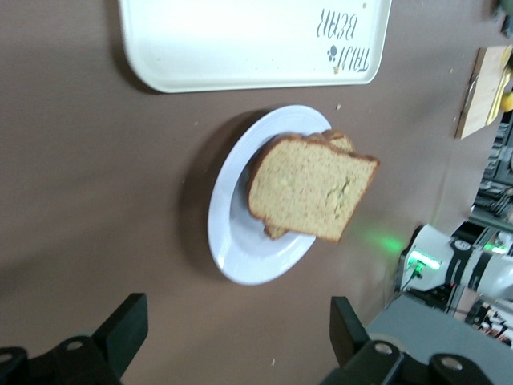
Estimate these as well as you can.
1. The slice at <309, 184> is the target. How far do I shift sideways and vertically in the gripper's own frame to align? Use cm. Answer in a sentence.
To center the slice at <309, 184> on the tool axis, the gripper moves 6.5 centimetres to the right and 5.8 centimetres up.
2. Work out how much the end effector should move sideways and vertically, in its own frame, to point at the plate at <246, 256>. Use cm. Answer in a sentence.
In the tool frame, pointing the fingers straight at the plate at <246, 256> calls for a shift of 0.5 centimetres to the left and 2.9 centimetres down.
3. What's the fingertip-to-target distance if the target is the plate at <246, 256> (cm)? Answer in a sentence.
Distance from the claw tips to the plate at <246, 256> is estimated at 21.0 centimetres.
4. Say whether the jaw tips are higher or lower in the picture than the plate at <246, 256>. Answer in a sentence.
The jaw tips are lower in the picture.
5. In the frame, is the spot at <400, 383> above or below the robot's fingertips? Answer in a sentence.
The spot at <400, 383> appears below the robot's fingertips in the frame.
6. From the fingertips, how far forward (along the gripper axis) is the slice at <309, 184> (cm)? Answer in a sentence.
Measured along the approach axis, the fingertips are short of the slice at <309, 184> by 18.8 centimetres.
